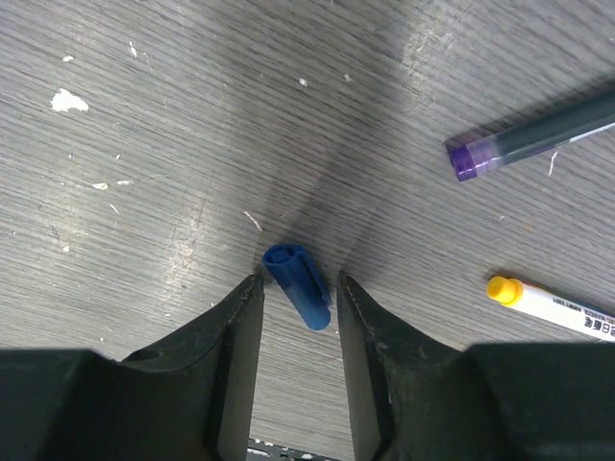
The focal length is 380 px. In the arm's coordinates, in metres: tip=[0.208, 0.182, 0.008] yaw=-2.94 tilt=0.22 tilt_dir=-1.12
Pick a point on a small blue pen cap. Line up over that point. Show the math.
Small blue pen cap: at (301, 288)
Going straight down, the gripper lands at: (296, 280)
Gap right in the image ≈ 0.002 m
Gap up in the image ≈ 0.005 m, after correcting for the viewing angle (in raw pixels, the point is below the landing spot)
Image right, in the arm's axes = (cos(yaw), sin(yaw)) = (cos(-2.94), sin(-2.94)) = (-0.980, -0.200)
Image up, in the arm's axes = (-sin(yaw), cos(yaw)) = (0.200, -0.980)
Move = gap right × image right + gap up × image up = 0.002 × (-0.980, -0.200) + 0.005 × (0.200, -0.980) = (-0.001, -0.005) m
New position = tip + move = (0.208, 0.182) + (-0.001, -0.005) = (0.207, 0.177) m
Length of the move = √((-0.001)² + (-0.005)²) = 0.005 m
Lined up before moving (within 0.02 m)? 0.005 < 0.02, so yes
